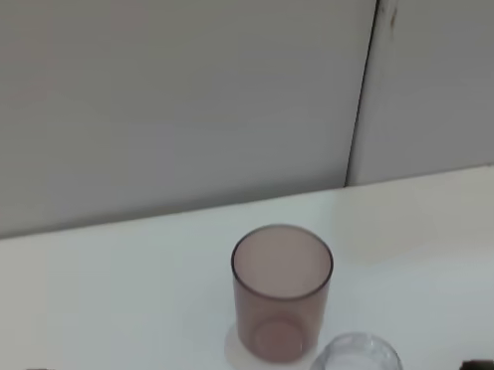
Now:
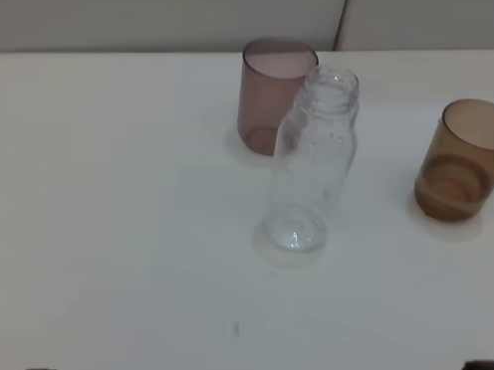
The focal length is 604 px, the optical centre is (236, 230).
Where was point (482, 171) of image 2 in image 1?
out of view
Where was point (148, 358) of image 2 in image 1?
out of view
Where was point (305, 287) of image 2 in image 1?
out of view
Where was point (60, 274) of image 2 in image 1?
out of view
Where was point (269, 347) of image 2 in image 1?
out of view
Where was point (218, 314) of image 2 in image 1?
out of view
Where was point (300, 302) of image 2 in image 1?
out of view
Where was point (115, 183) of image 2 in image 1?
out of view
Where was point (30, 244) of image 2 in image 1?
out of view
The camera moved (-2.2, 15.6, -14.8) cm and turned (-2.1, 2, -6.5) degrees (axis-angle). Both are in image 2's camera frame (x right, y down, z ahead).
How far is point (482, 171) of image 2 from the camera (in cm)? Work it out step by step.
In image 1: out of view, so can't triangulate
Estimated depth ≈ 50.0 cm
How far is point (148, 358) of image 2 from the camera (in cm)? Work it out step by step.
In image 1: out of view, so can't triangulate
Estimated depth ≈ 42.8 cm
